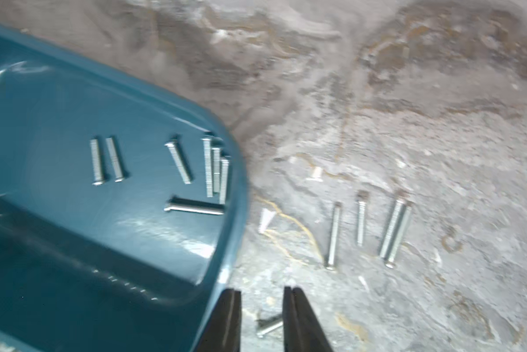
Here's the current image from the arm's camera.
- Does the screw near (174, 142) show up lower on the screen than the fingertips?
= no
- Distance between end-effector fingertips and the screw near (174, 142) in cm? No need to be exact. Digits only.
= 15
